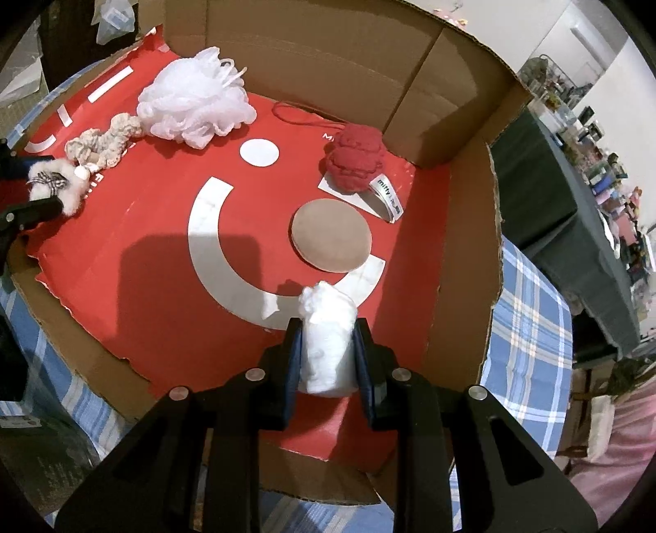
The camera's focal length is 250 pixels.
the red pompom is the destination; in depth from the camera, the white soft roll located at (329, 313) goes farther
Considering only the image's vertical axis, the way the white soft roll lies from the red pompom is down.
